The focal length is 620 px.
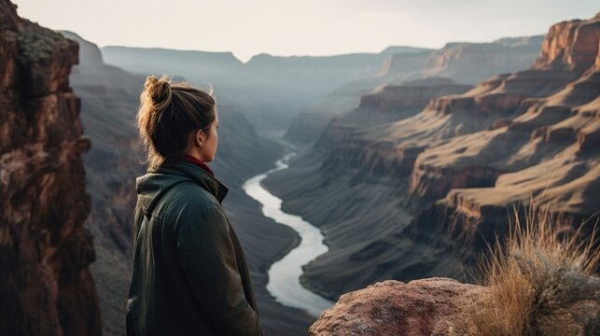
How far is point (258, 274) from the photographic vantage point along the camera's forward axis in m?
61.1

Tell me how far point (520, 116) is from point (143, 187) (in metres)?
79.6

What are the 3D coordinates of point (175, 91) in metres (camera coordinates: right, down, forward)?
(-0.76, -0.47, 3.76)

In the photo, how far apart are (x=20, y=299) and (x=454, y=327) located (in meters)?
17.1

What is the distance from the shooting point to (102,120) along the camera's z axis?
6675 cm

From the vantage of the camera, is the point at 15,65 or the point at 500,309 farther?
the point at 15,65

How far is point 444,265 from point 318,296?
38.0ft

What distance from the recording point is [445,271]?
52031mm

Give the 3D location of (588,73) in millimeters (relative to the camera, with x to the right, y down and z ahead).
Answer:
(34702, -11399, 74125)

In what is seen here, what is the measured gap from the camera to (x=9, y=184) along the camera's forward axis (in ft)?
58.1

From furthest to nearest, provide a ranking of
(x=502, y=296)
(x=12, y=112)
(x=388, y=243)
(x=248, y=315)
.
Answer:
1. (x=388, y=243)
2. (x=12, y=112)
3. (x=502, y=296)
4. (x=248, y=315)

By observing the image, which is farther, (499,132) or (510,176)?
(499,132)

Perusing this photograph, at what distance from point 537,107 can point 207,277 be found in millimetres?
75284

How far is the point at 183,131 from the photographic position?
150 inches

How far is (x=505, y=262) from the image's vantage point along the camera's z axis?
4.62m

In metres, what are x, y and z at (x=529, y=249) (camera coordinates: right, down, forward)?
(1.63, 0.58, 4.38)

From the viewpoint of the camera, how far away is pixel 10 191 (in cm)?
1784

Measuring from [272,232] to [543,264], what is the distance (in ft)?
246

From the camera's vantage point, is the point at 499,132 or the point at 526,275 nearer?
the point at 526,275

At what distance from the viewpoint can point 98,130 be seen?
202 feet

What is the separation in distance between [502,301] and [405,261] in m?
55.1

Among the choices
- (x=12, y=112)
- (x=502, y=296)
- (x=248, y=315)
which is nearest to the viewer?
(x=248, y=315)

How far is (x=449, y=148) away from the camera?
7675cm
